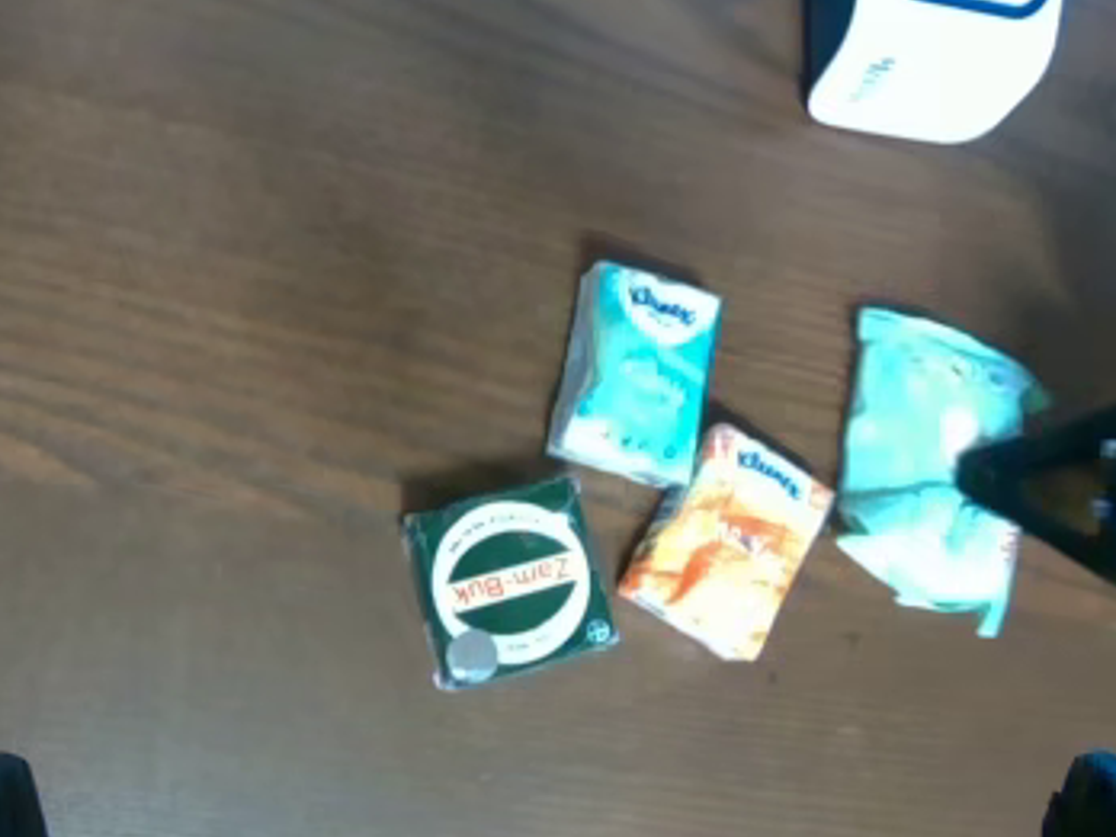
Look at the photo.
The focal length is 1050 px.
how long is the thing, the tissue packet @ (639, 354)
0.076 meters.
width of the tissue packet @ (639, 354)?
0.052 meters.
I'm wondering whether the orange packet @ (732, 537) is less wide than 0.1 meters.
Yes.
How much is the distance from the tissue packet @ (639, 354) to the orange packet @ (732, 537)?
0.074 meters.
